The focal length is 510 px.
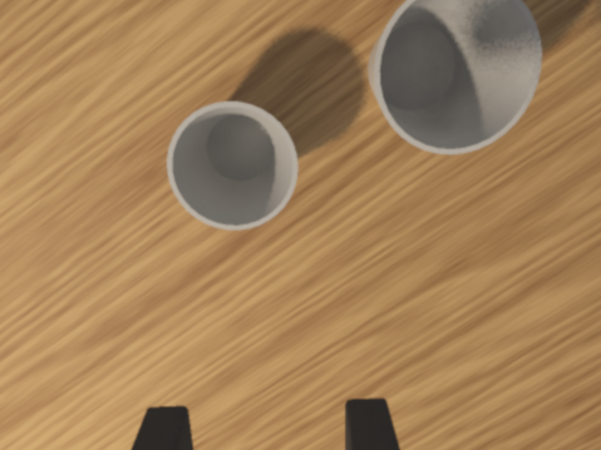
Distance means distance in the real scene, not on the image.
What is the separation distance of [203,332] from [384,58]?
0.25 m

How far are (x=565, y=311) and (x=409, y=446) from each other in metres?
0.18

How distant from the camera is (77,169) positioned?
1.206 ft

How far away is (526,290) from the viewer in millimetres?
419

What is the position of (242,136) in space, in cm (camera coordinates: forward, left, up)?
(36.3, 4.1, 6.3)

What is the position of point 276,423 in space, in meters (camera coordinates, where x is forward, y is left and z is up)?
(0.444, 0.021, -0.175)

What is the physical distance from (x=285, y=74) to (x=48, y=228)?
0.684 feet

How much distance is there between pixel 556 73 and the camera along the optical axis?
36.7 centimetres

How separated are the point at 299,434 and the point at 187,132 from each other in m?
0.29

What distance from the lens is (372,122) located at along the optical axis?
37.0cm

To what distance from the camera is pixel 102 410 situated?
0.43 metres

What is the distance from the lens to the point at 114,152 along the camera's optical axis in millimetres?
365

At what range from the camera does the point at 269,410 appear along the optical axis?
440mm

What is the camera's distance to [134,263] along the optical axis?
0.39 m
